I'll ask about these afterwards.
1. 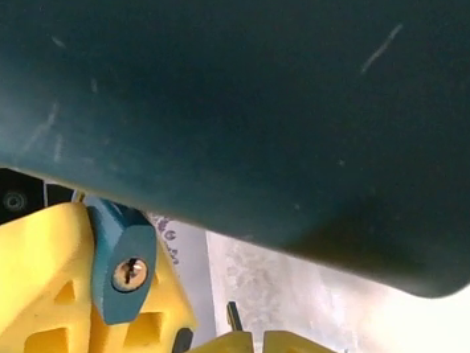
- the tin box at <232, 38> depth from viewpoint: 51mm
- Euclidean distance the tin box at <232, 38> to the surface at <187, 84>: 6mm
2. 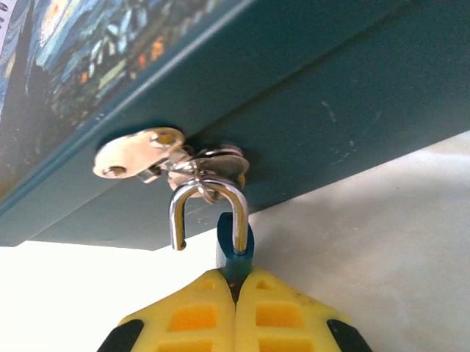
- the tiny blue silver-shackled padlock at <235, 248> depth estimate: 84mm
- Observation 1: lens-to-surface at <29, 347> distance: 121mm
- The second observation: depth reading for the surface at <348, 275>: 88mm
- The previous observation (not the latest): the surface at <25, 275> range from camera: 118mm
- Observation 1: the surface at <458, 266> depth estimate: 56mm
